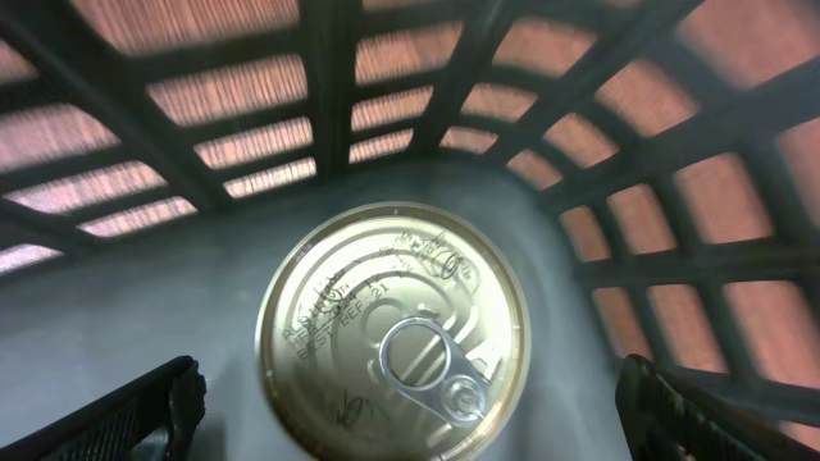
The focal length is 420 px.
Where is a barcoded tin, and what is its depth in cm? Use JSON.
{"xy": [393, 269], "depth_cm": 12.1}
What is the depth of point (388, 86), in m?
0.096
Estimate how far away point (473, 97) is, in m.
0.113
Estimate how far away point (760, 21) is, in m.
0.070
